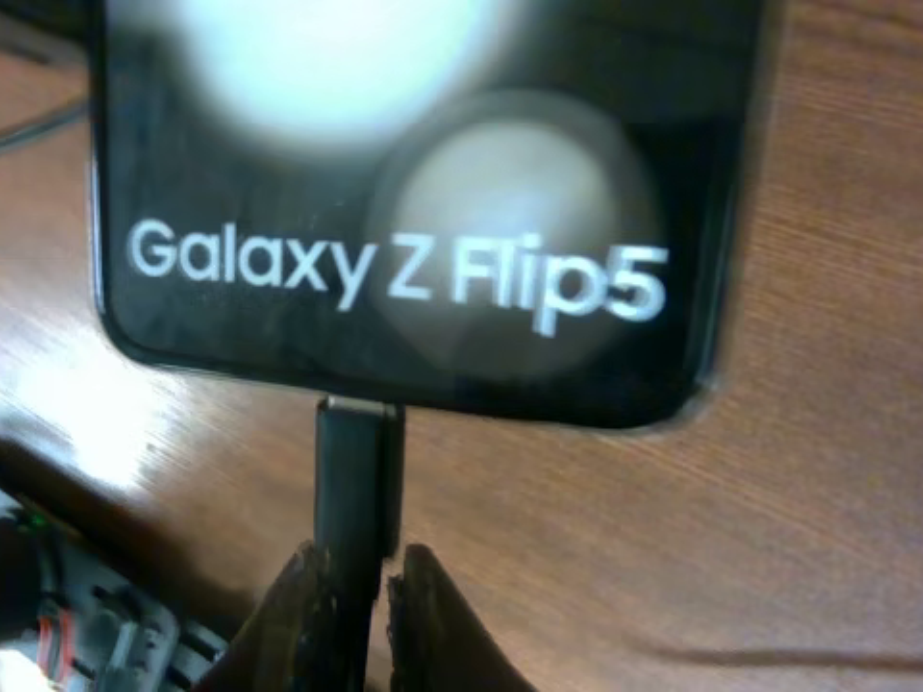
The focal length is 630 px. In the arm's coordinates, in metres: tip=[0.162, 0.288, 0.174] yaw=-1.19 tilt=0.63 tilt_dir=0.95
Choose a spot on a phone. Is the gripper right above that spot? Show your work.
Phone: pixel (420, 183)
Where the gripper would land: (368, 573)
Offset right in the image ≈ 0.018 m
Offset up in the image ≈ 0.048 m
Image right, in the arm's axes = (cos(yaw), sin(yaw)) = (cos(-1.19), sin(-1.19)) = (0.372, -0.928)
Image up, in the arm's axes = (-sin(yaw), cos(yaw)) = (0.928, 0.372)
Move = offset right * image right + offset up * image up = 0.018 * (0.372, -0.928) + 0.048 * (0.928, 0.372) = (0.051, 0.001) m
New position = tip + move = (0.162, 0.288) + (0.051, 0.001) = (0.213, 0.289) m
Length of the move = sqrt(0.051^2 + 0.001^2) = 0.051 m
Lined up (within 0.02 m)? 0.051 >= 0.02, so no
